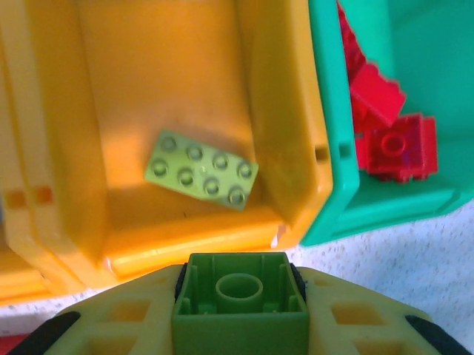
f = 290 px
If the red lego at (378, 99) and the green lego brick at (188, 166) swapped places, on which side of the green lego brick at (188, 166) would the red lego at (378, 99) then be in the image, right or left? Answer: Left
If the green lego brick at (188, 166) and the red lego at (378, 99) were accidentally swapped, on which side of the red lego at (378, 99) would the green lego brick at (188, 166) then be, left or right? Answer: Right
